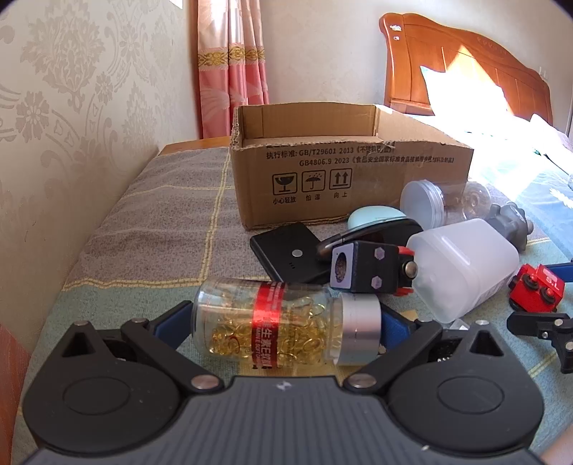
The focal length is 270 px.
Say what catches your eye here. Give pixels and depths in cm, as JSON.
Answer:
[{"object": "open brown cardboard box", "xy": [343, 178], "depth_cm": 21.8}, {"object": "cloth-covered worktop", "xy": [150, 229], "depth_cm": 23.3}]

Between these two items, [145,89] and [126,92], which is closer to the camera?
[126,92]

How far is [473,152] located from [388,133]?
199 mm

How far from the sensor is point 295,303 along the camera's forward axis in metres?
0.124

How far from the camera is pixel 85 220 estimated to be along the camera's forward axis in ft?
0.757

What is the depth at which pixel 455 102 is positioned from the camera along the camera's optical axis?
1.082m

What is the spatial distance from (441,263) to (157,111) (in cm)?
54.2

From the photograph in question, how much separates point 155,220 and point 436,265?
247mm

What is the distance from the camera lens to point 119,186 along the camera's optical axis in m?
0.313

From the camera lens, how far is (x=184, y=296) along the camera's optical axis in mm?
180

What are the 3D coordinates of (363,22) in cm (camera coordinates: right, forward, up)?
(44.1, 104.9, 119.2)

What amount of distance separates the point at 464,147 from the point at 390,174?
0.096 metres

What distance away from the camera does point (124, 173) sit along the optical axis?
327 millimetres

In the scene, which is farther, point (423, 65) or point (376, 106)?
point (423, 65)

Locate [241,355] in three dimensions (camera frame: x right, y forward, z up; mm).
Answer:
(-20, 116, -54)

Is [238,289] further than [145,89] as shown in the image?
No

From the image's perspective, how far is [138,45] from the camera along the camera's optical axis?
1.031ft

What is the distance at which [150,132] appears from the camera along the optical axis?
42.7 cm
